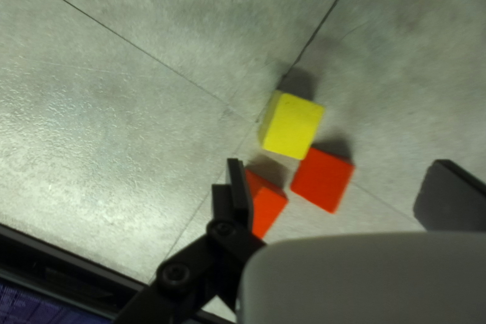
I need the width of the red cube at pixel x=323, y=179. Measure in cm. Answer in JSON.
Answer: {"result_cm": 4}
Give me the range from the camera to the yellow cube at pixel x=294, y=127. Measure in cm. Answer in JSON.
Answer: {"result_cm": 22}
